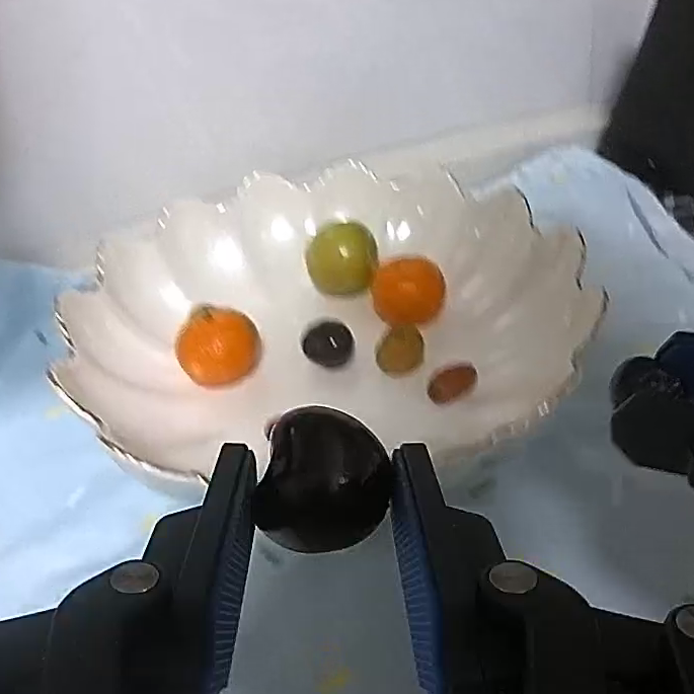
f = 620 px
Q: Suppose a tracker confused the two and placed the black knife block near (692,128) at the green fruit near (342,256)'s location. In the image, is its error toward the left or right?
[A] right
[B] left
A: [B] left
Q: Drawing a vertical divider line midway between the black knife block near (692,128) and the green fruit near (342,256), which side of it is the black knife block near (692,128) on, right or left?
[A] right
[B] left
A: [A] right
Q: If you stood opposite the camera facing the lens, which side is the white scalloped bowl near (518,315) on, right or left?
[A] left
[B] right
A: [A] left
